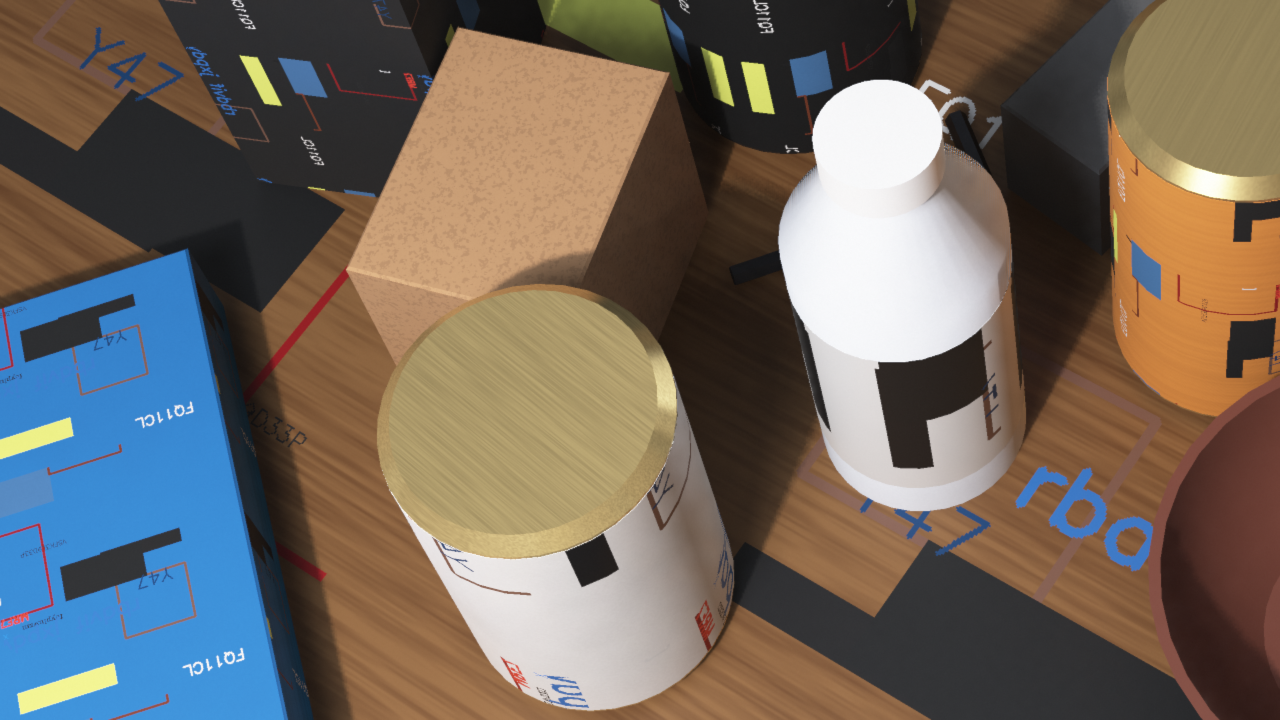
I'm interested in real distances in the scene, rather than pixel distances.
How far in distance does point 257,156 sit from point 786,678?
23.2cm

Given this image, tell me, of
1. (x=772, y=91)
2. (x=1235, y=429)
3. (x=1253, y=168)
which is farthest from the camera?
(x=772, y=91)

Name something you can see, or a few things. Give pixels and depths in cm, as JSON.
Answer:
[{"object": "box", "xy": [532, 188], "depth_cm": 71.2}]

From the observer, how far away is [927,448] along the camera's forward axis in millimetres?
698

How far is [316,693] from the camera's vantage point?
0.74 meters

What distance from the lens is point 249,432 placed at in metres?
0.78

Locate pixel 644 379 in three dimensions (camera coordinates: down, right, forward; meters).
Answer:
(0.005, 0.001, 0.640)

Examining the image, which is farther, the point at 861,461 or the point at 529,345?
the point at 861,461

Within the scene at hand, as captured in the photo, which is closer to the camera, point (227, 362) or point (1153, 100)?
point (1153, 100)

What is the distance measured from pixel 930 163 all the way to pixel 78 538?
26.7cm

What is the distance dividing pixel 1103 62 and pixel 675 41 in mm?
123

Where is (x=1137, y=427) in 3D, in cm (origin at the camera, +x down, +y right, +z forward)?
(1.9, 13.7, 73.3)

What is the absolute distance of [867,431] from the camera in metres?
0.70

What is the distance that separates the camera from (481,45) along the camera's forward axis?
737 mm

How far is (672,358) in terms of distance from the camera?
30.22 inches

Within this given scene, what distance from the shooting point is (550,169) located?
2.342 ft

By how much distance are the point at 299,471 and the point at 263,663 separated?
3.25 inches

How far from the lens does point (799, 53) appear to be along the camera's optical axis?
29.27 inches
